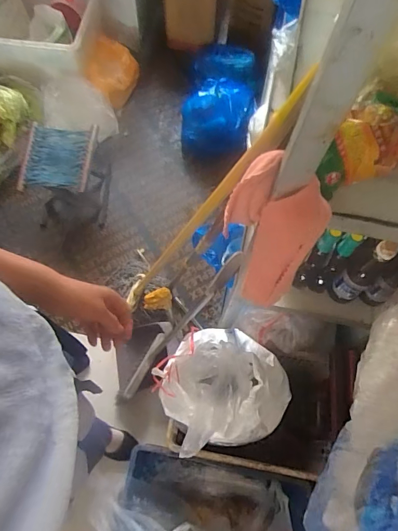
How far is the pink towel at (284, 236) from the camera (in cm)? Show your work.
Endpoints: (315, 176), (242, 296)
True size ≈ 21.8 cm
Apparent size = sqrt((315 - 242)^2 + (296 - 176)^2) = 140 px
Focal length ≈ 390 px
Distance from the camera = focal length * true size / apparent size = 390 * 21.8 / 140 = 60.7 cm
